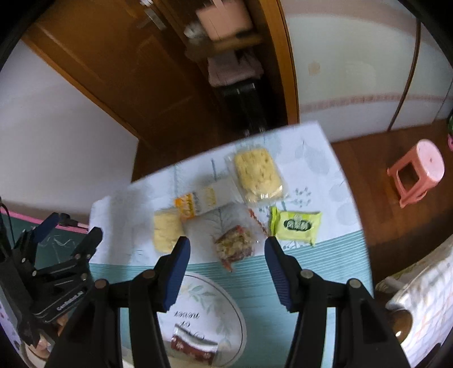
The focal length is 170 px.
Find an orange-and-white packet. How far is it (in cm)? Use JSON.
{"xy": [198, 203], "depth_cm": 27.6}
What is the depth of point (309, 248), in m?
0.211
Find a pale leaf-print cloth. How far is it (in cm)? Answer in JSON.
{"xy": [325, 184], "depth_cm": 23.1}
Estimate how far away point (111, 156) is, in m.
1.130
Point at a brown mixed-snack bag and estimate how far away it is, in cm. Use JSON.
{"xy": [233, 244], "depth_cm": 22.2}
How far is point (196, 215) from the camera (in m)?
0.272
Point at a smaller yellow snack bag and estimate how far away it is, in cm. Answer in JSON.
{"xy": [167, 231], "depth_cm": 26.1}
